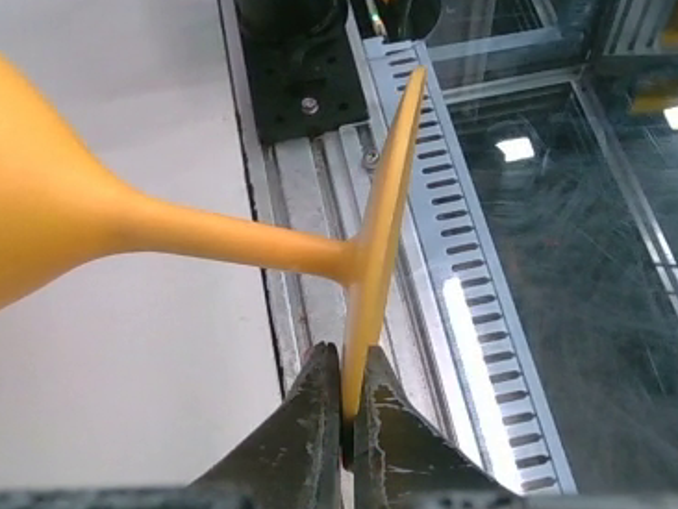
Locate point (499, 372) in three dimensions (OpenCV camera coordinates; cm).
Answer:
(8.2, 6.1, 36.7)

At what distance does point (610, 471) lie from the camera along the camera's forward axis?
0.338 metres

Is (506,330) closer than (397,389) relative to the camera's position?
No

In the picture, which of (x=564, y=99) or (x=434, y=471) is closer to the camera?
(x=434, y=471)

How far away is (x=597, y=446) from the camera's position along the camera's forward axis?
0.344 metres

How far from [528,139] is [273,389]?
0.214 meters

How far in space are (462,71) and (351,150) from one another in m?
0.094

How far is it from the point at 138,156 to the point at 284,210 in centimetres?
10.4

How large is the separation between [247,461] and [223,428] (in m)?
0.292

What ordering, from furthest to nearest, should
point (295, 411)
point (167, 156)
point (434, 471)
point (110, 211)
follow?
point (167, 156) → point (110, 211) → point (295, 411) → point (434, 471)

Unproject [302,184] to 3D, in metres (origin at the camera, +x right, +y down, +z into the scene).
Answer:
(-0.021, -0.042, 0.437)

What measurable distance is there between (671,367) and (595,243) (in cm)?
7.9

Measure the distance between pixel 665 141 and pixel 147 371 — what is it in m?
0.330

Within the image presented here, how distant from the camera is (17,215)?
0.130 m

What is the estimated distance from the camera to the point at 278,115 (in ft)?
1.487

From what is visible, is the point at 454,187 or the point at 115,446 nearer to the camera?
the point at 115,446

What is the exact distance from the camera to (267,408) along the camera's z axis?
0.370 metres

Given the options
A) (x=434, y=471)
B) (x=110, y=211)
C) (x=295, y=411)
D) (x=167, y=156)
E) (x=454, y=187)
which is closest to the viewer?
(x=434, y=471)

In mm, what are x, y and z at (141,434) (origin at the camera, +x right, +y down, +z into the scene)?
(-101, 92, 369)

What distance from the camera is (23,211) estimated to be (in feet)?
0.429

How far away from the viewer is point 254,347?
0.388 meters

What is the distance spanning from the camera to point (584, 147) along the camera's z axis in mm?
431

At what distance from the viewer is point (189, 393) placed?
378mm
